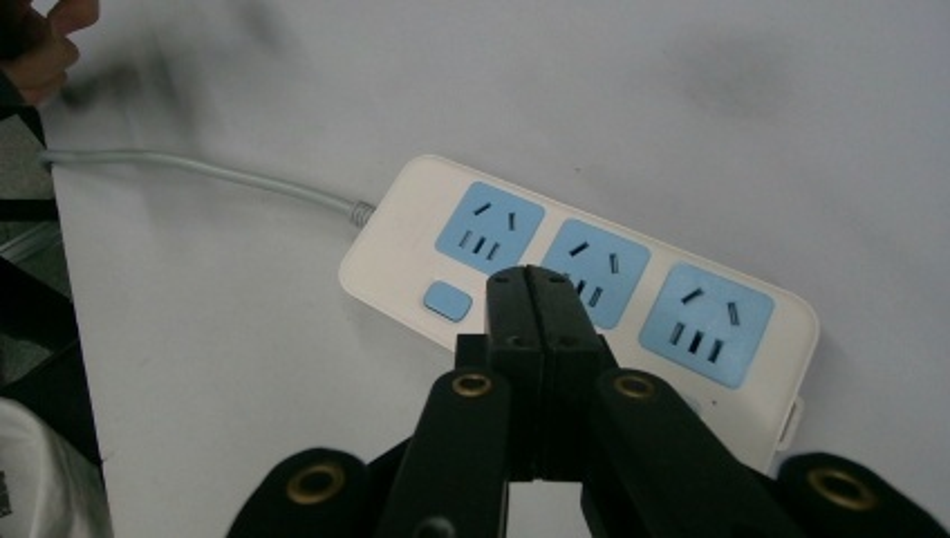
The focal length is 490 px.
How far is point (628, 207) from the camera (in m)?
0.213
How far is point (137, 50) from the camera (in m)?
0.342
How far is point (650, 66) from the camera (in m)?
0.239
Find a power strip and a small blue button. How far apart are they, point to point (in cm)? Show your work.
Power strip: at (700, 326), depth ≈ 16.0 cm
Small blue button: at (446, 299), depth ≈ 18.4 cm
Offset in the image plane ≈ 8.5 cm
Depth offset = 18.4 - 16.0 = 2.4 cm
Total distance = √(offset in the image plane² + depth offset²) = √(8.5² + 2.4²) = 8.8 cm
